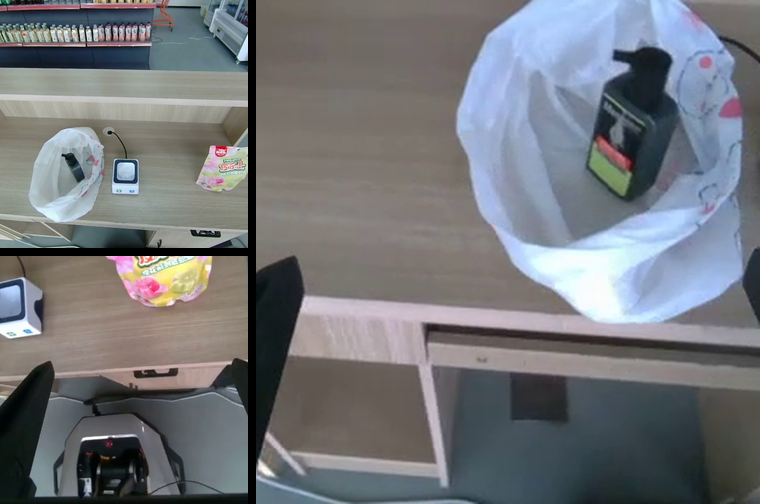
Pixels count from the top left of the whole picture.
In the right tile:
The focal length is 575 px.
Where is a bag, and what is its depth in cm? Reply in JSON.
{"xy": [610, 235], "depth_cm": 40.5}
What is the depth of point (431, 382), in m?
0.676
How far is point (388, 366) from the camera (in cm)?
108.8
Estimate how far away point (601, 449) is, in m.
1.137
